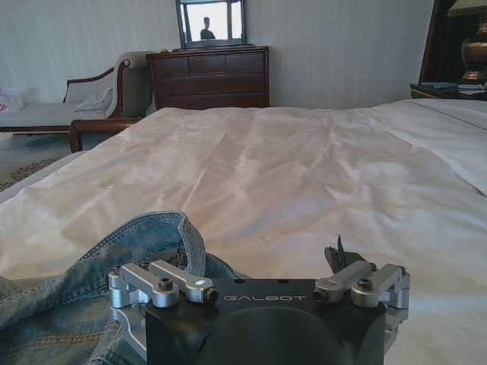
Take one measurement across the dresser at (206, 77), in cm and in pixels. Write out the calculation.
Actual size ≈ 113.6 cm
Edges: (151, 80), (268, 75)
Size in the image = √((268 - 151)² + (80 - 75)²) = 117 px
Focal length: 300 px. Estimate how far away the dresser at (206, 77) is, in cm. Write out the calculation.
Distance from the camera = focal length · actual size / size in the image = 300 · 113.6 / 117 = 291.3 cm
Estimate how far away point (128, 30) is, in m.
3.191
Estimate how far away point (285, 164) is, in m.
0.789
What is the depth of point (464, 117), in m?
0.931
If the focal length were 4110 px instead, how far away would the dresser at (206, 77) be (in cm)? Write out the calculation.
Distance from the camera = focal length · actual size / size in the image = 4110 · 113.6 / 117 = 3990.6 cm
